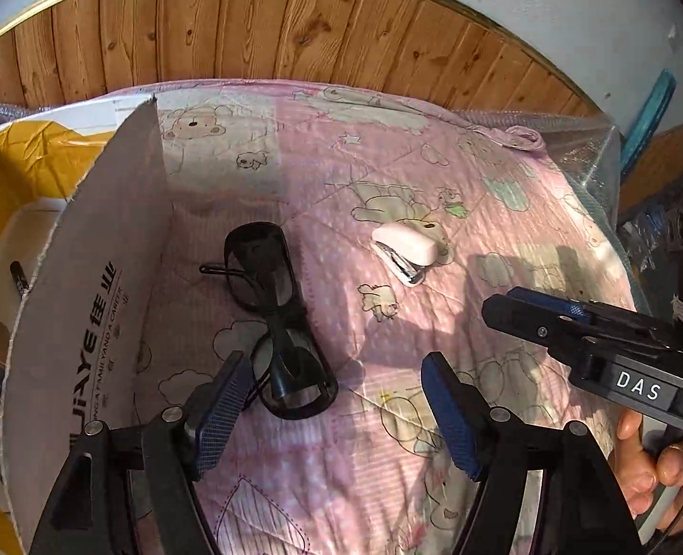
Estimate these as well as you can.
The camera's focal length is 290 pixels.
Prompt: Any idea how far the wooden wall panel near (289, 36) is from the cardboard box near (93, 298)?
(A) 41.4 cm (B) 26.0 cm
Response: (A)

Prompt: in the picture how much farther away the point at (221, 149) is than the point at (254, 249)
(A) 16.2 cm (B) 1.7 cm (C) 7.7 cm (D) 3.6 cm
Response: (C)

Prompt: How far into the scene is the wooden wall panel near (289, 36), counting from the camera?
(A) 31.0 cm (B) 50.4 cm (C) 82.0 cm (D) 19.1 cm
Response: (A)

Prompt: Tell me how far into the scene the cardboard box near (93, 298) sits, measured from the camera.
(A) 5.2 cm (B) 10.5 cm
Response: (B)

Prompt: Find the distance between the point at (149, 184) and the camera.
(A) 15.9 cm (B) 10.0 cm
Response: (A)

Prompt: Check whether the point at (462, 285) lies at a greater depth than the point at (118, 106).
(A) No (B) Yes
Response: (B)

